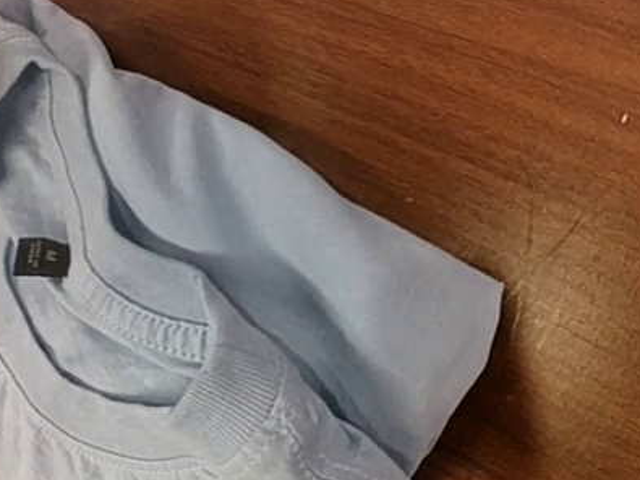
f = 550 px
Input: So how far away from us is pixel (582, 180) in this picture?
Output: approx. 0.148 metres
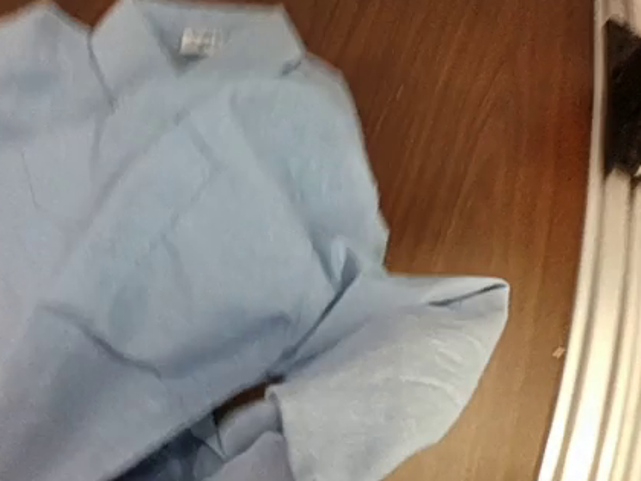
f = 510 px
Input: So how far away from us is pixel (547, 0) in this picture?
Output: approx. 0.446 metres
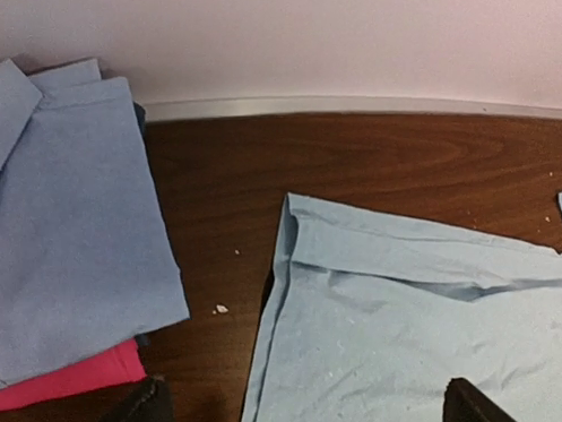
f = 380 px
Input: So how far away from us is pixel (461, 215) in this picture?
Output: approx. 0.371 metres
